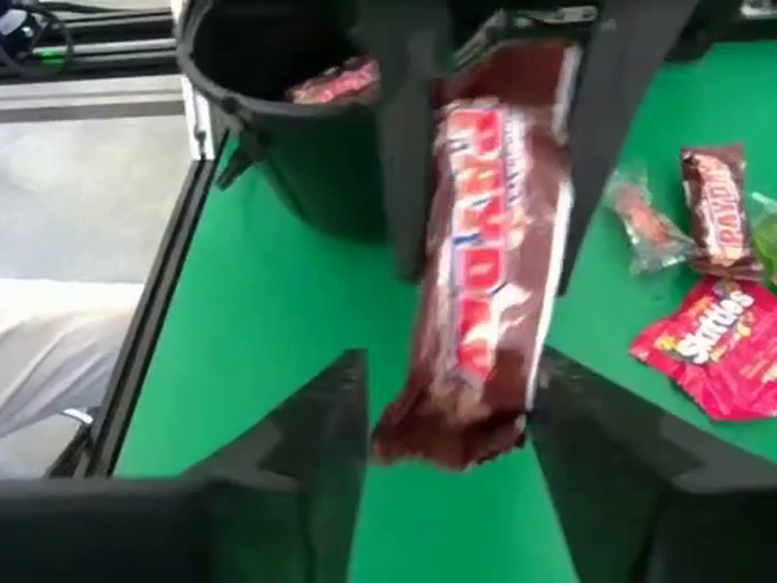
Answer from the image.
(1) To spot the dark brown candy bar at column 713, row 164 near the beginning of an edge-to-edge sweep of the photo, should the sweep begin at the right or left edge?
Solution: right
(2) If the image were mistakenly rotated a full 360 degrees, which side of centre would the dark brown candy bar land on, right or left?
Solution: right
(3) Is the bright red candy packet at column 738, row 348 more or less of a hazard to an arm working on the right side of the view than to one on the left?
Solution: more
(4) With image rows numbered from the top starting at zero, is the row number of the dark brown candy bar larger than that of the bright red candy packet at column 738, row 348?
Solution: no
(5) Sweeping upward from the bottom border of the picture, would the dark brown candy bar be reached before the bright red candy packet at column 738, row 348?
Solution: no
